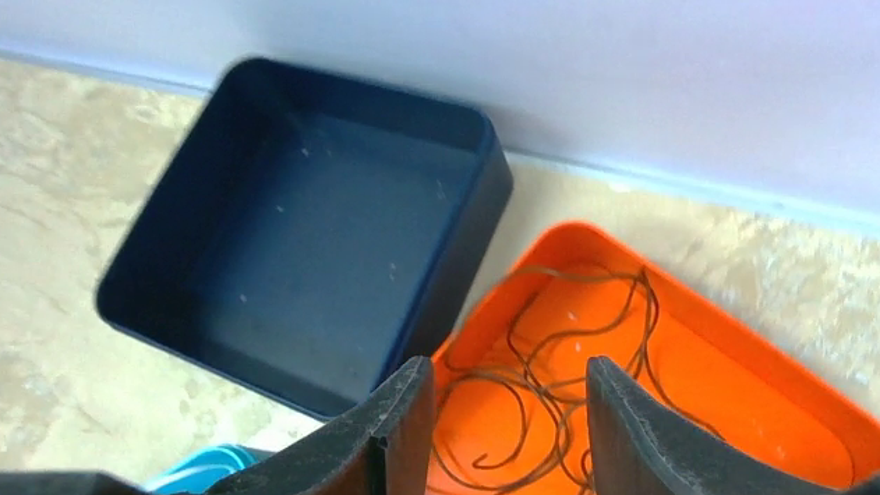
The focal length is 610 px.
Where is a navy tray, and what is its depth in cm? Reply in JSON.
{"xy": [296, 264], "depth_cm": 38.4}
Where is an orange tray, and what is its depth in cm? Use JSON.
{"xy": [731, 379], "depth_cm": 31.2}
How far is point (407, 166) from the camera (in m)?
0.391
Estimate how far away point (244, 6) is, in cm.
33.9
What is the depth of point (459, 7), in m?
0.281
